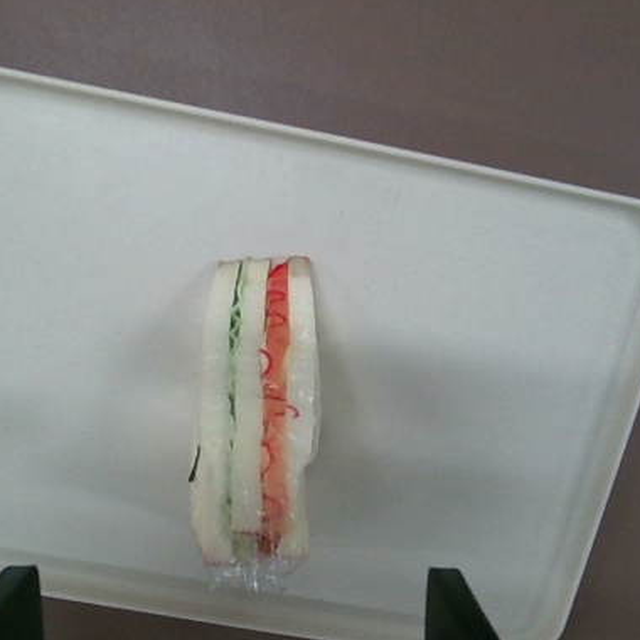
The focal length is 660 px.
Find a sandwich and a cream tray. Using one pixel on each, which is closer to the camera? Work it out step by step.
Sandwich: pixel (255, 425), depth ≈ 27.4 cm
Cream tray: pixel (49, 290), depth ≈ 32.9 cm
Depths: 27.4 < 32.9
Closer: sandwich
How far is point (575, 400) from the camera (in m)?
0.346
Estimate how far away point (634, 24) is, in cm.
30.3
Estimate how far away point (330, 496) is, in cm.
35.7
